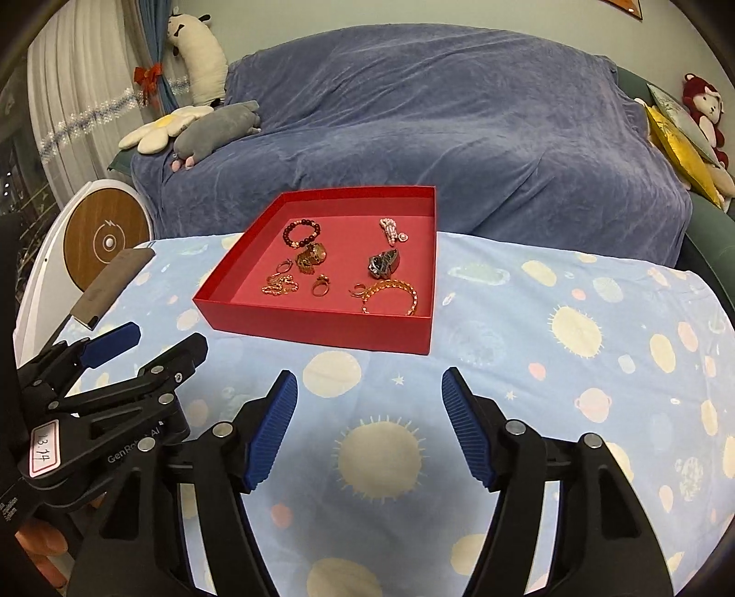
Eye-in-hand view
Euclidean distance the point at (530, 385) to the point at (348, 300) (centimetres) = 19.7
the point at (530, 385) distance from lens (centimetres) = 20.1
the point at (172, 165) depth (centimetres) = 90.8
